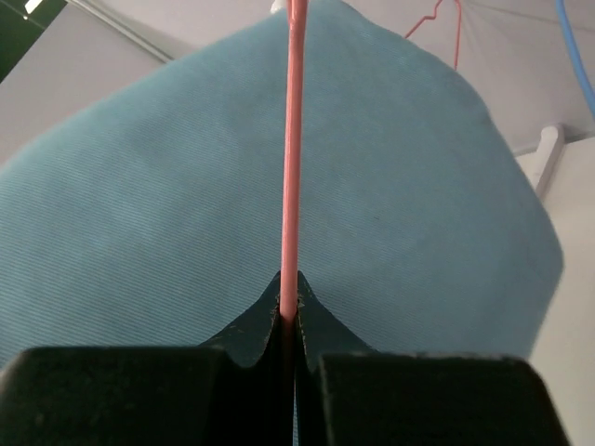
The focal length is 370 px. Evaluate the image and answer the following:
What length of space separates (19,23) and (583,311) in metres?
2.524

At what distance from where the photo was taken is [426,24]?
56.0 centimetres

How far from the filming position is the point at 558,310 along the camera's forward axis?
49.1 centimetres

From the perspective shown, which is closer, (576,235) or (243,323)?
(243,323)

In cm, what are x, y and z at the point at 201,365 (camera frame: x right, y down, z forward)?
(-0.9, 1.3, 3.3)

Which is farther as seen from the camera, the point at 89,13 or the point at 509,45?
the point at 89,13

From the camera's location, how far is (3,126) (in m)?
0.770

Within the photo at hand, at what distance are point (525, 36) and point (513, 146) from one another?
0.244m

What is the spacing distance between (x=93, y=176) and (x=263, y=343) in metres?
0.147

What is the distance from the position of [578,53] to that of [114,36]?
3.093 ft

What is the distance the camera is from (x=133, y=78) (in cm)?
89.1

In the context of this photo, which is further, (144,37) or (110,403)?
(144,37)

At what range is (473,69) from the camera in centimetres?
59.5

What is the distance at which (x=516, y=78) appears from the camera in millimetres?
575

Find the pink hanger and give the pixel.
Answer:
[295, 139]

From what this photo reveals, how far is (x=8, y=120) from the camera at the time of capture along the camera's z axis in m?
0.776

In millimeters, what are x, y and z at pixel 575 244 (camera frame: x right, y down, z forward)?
(399, 27, 515)

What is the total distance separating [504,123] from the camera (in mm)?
667
